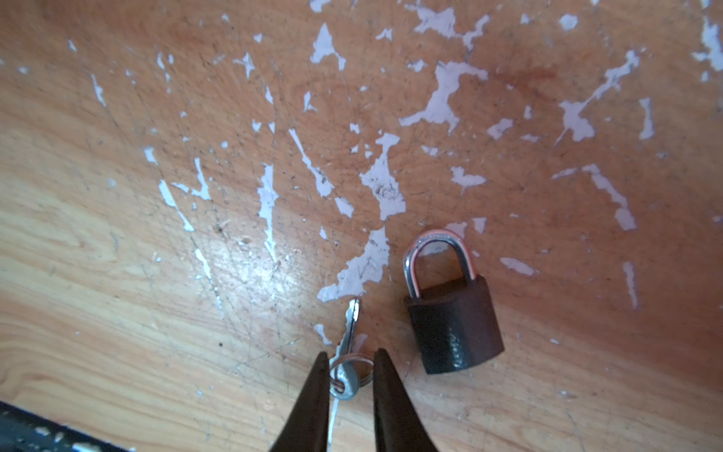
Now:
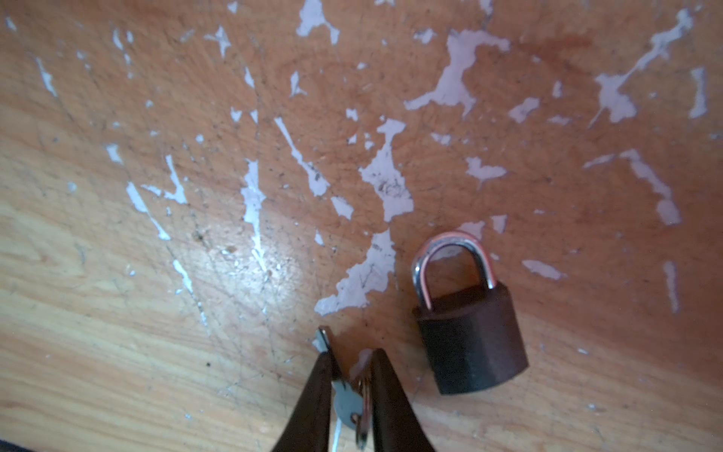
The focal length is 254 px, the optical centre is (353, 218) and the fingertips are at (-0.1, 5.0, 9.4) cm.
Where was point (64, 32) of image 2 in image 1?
[117, 54]
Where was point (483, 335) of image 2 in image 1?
[463, 320]
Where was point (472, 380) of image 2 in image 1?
[454, 360]
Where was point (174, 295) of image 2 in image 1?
[194, 281]
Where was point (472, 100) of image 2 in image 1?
[456, 119]
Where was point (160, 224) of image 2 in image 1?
[186, 217]
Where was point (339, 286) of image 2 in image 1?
[340, 276]
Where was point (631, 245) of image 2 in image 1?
[595, 247]
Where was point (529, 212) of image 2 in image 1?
[505, 215]
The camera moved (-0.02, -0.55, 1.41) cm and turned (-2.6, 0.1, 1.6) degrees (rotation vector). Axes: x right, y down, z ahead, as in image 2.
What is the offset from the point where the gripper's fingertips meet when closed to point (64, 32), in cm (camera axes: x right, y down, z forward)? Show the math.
Same point in image 1: (117, 54)
Lens distortion: small
Corrected for the turn = (117, 54) rotated by (2.6, -0.1, -1.6) degrees = (104, 44)
Parallax in x = 104 - 64 = 40 px
Pixels from centre = 104 - 353 = -249 px
Depth = (focal length · move right - pixels from centre · move ahead) / parallax = (254 · (-0.02) - (-249) · 1.41) / 40 = (-5.08 - (-351.09)) / 40 = 346.01 / 40 = 8.7 cm
Right of the camera ≈ -10.0 cm
Down from the camera ≈ -6.0 cm
From the fingertips = (right, down, depth) - fingertips = (-10.0, -6.0, 8.7) - (-0.1, 5.0, 9.4) = (-9.9, -11.0, -0.7) cm
If I closed now, would that point be between the fingertips? no
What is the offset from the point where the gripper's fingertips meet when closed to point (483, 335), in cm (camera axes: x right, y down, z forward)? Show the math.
Same point in image 1: (463, 320)
Lens distortion: small
Corrected for the turn = (463, 320) rotated by (2.6, -0.1, -1.6) degrees = (463, 304)
Parallax in y = 304 - 335 = -31 px
Pixels from centre = 304 - 218 = 86 px
Depth = (focal length · move down - pixels from centre · move ahead) / parallax = (254 · (-0.55) - 86 · 1.41) / (-31) = (-139.7 - 121.26) / (-31) = -260.96 / (-31) = 8.4 cm
Right of the camera ≈ 4.3 cm
Down from the camera ≈ 3.6 cm
From the fingertips = (right, down, depth) - fingertips = (4.3, 3.6, 8.4) - (-0.1, 5.0, 9.4) = (4.4, -1.4, -1.0) cm
If I closed now, would that point be between the fingertips? maybe
